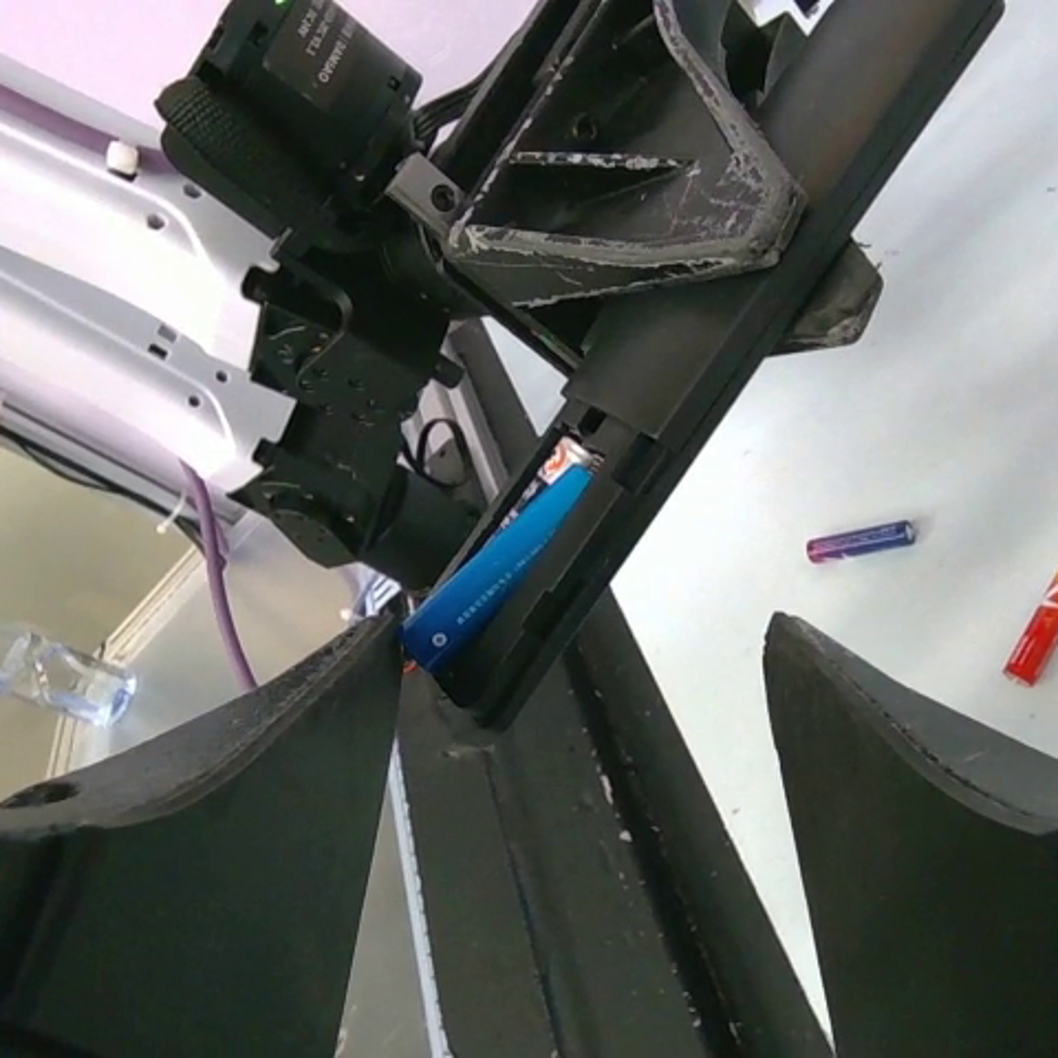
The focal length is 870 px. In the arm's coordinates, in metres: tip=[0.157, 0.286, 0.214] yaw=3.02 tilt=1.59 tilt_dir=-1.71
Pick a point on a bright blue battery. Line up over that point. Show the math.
Bright blue battery: pixel (450, 618)
Spot straight below the gripper: (582, 633)
Error right in the picture ≈ -0.014 m
Error up in the picture ≈ -0.001 m
Picture right, in the arm's axes = (cos(yaw), sin(yaw)) = (cos(3.02), sin(3.02)) = (-0.993, 0.121)
Picture up, in the arm's axes = (-sin(yaw), cos(yaw)) = (-0.121, -0.993)
Move = error right · picture right + error up · picture up = -0.014 · (-0.993, 0.121) + (-0.001) · (-0.121, -0.993) = (0.014, -0.001) m
Target = tip + move = (0.157, 0.286) + (0.014, -0.001) = (0.171, 0.285) m
Length of the move = √(0.014² + (-0.001)²) = 0.014 m
Lined up to begin with (within 0.02 m)? 0.014 < 0.02, so yes
